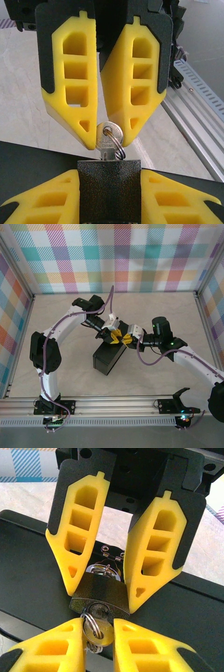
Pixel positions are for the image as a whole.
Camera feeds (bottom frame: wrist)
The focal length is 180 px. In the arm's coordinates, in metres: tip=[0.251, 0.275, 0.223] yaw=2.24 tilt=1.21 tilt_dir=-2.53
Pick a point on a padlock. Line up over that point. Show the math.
Padlock: pixel (102, 591)
Going straight down, the gripper lands at: (98, 629)
Gap right in the picture ≈ 0.001 m
Gap up in the picture ≈ 0.019 m
Picture right, in the arm's axes = (cos(yaw), sin(yaw)) = (cos(2.24), sin(2.24)) = (-0.620, 0.784)
Picture up, in the arm's axes = (-sin(yaw), cos(yaw)) = (-0.784, -0.620)
Move = gap right × picture right + gap up × picture up = 0.001 × (-0.620, 0.784) + 0.019 × (-0.784, -0.620) = (-0.016, -0.011) m
Goal = tip + move = (0.251, 0.275) + (-0.016, -0.011) = (0.235, 0.264) m
Distance to move = √((-0.016)² + (-0.011)²) = 0.019 m
Already lined up (within 0.02 m)? 0.019 < 0.02, so yes
